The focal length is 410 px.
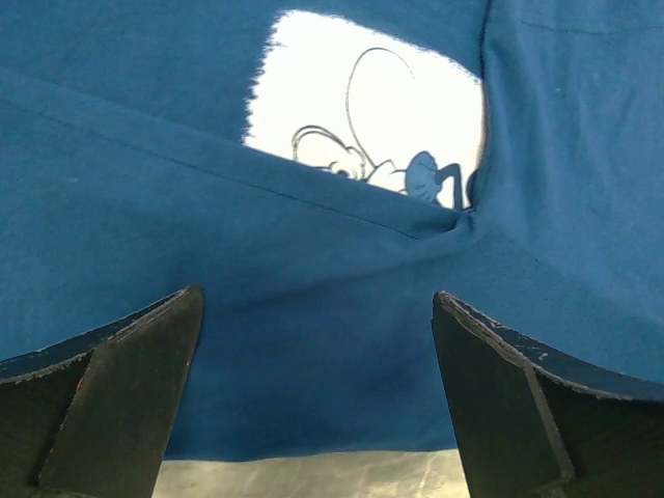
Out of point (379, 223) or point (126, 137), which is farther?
point (379, 223)

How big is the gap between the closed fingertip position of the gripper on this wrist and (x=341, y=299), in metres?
0.033

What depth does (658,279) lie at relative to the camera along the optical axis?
0.249 metres

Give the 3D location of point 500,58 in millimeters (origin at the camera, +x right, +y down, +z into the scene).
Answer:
(87, -98, 205)

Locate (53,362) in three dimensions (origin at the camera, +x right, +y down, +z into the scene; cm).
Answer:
(-5.5, 2.2, 7.9)

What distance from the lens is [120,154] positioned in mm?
143

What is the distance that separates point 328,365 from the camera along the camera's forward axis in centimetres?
17.6

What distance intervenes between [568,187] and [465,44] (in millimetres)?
95

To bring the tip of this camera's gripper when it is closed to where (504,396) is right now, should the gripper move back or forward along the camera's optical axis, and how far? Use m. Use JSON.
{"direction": "back", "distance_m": 0.063}

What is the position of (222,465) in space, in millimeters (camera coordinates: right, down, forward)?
(-42, 83, 156)

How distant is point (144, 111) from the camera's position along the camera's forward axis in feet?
0.475

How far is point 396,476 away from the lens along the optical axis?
18.4 cm

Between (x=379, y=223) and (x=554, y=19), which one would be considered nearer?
(x=379, y=223)

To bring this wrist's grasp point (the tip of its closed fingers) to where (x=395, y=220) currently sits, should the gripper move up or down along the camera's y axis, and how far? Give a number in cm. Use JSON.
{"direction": "up", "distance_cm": 3.2}

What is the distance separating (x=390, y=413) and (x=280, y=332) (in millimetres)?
63

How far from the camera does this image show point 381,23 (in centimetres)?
18.1

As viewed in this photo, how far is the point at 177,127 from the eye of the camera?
14.9 cm

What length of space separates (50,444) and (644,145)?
1.028 feet

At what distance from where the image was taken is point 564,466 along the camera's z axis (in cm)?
6.4

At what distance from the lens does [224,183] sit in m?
0.156

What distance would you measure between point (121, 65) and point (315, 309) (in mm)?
118

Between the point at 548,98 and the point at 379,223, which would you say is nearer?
the point at 379,223

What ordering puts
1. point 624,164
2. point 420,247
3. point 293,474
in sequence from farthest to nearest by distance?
point 624,164 → point 420,247 → point 293,474

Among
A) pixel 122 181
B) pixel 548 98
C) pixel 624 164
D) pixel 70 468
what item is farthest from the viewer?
pixel 624 164

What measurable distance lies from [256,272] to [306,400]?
5.8cm

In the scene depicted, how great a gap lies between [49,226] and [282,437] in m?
0.116

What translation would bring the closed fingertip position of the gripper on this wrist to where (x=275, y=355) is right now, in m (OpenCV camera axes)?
(-0.017, 0.025, 0.017)
